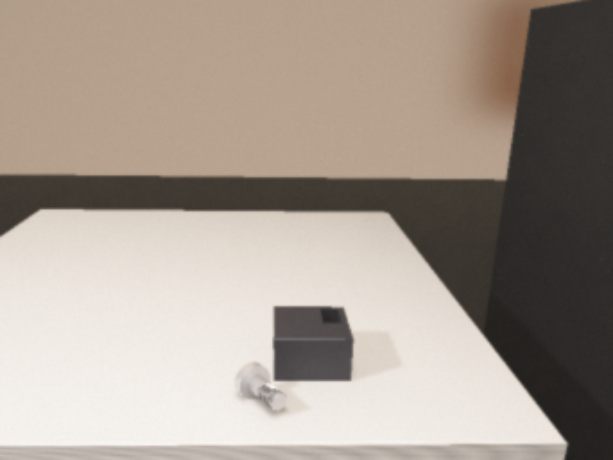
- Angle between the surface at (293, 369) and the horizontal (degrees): 90°
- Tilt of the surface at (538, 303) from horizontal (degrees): 90°
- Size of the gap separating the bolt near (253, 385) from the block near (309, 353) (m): 0.02m
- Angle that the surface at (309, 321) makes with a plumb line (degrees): 90°
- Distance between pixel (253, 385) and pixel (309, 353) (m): 0.08m
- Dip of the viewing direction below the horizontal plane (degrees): 16°
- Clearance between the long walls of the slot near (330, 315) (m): 0.02m
